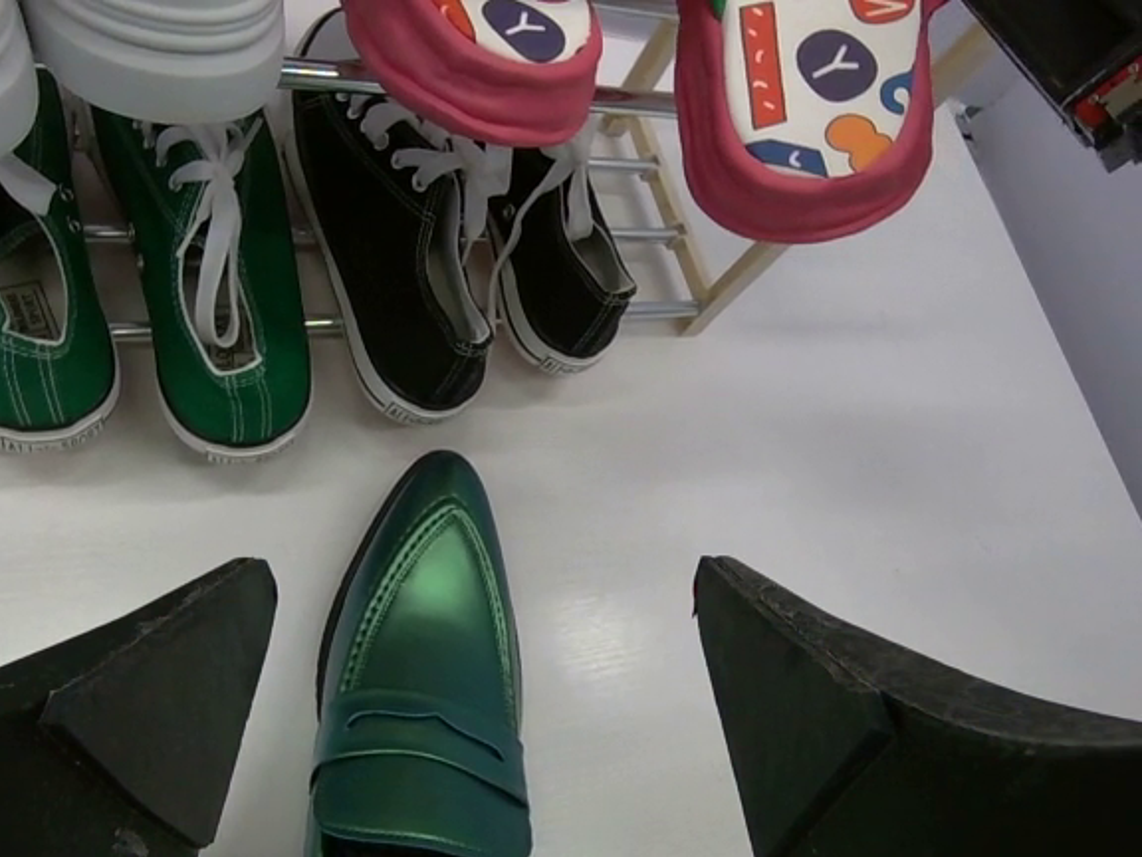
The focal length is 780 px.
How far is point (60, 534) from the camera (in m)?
0.353
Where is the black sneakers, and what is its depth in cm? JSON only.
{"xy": [393, 239], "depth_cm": 37.4}
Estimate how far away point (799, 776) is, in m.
0.099
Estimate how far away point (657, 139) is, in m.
0.547
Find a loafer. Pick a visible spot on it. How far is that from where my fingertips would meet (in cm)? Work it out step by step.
Where the fingertips would meet: at (482, 571), depth ≈ 14.9 cm
Loafer: at (419, 695), depth ≈ 31.4 cm
Ahead = object depth - fingertip depth = 31.4 - 14.9 = 16.5 cm
Right of the fingertips ≈ -3.2 cm
Down from the fingertips ≈ 6.8 cm
Distance = √(ahead² + right² + down²) = √(16.5² + (-3.2)² + 6.8²) = 18.1 cm
